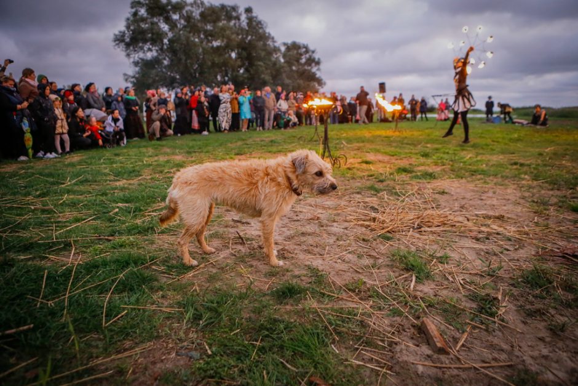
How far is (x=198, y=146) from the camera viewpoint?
13.3m

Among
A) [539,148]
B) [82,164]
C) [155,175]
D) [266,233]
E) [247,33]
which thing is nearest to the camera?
[266,233]

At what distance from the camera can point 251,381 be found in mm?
2051

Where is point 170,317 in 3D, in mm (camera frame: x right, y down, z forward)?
(-1172, 1229, 2723)

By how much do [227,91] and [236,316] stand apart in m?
21.2

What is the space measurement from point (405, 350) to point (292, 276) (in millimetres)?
1508

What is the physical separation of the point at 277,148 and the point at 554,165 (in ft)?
32.1

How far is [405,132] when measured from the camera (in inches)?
772

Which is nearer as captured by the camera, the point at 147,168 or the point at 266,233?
the point at 266,233

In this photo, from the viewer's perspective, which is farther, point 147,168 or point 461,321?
point 147,168

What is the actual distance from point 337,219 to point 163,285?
316 centimetres

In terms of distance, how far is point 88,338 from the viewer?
2420mm

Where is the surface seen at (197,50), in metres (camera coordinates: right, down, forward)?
(-11.88, -18.43, 35.72)

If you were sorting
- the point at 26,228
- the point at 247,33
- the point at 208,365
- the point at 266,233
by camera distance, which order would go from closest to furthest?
1. the point at 208,365
2. the point at 266,233
3. the point at 26,228
4. the point at 247,33

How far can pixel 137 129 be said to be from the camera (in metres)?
18.4

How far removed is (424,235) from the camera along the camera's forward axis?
452 centimetres

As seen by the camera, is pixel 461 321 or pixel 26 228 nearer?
pixel 461 321

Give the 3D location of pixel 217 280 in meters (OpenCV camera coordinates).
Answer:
(-0.87, 1.07, 3.39)

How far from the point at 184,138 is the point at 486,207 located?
16914 mm

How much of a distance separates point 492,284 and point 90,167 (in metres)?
10.7

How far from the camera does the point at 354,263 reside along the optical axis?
149 inches

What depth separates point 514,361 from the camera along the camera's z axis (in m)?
2.26

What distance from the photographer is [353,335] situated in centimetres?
256
